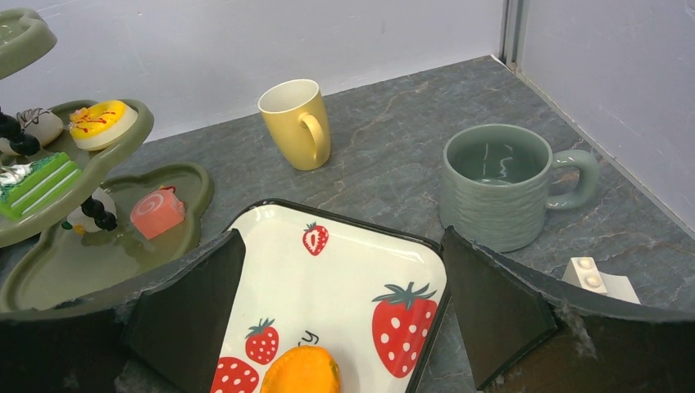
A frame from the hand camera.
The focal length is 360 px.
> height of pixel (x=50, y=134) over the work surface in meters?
0.156
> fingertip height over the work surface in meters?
0.187
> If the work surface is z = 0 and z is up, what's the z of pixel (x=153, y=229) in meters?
0.017
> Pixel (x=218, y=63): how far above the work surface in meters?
0.091
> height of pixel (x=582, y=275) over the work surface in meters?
0.039
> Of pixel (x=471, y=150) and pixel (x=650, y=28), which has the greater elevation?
pixel (x=650, y=28)
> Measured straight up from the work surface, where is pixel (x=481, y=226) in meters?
0.039
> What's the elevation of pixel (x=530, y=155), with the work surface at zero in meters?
0.071
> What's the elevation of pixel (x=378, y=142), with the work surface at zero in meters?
0.000
